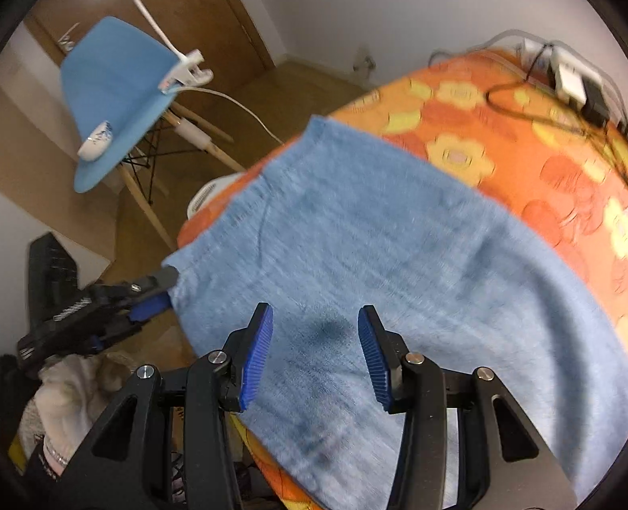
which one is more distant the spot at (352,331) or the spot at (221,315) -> the spot at (221,315)
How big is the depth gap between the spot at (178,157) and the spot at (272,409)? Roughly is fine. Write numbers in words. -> ninety-three centimetres
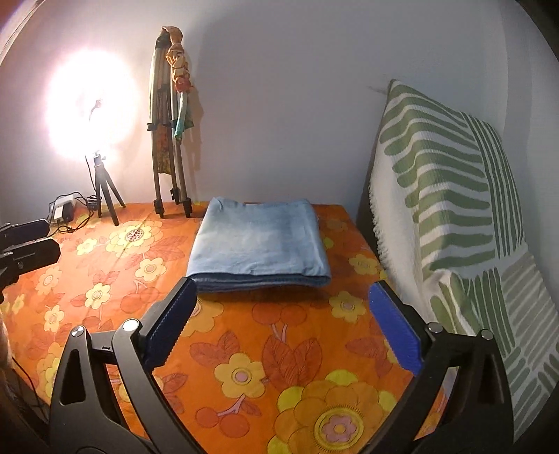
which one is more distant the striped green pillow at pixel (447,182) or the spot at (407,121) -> the spot at (407,121)
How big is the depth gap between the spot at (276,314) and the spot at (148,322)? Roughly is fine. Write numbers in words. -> twenty-six centimetres
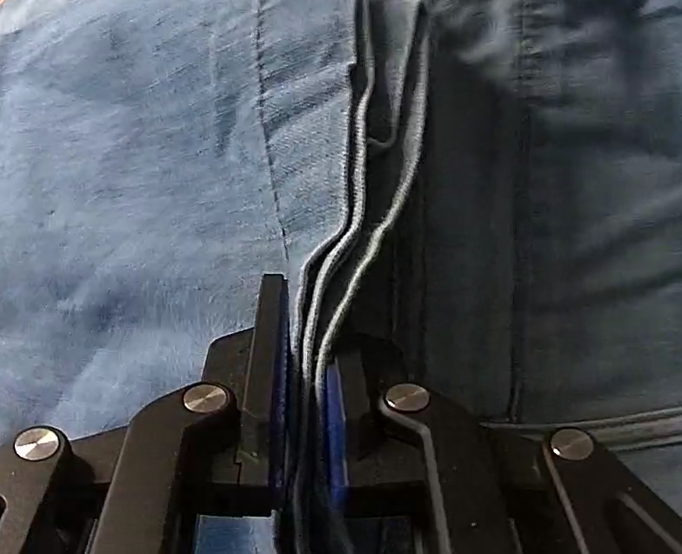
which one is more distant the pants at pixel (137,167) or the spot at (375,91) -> the pants at pixel (137,167)
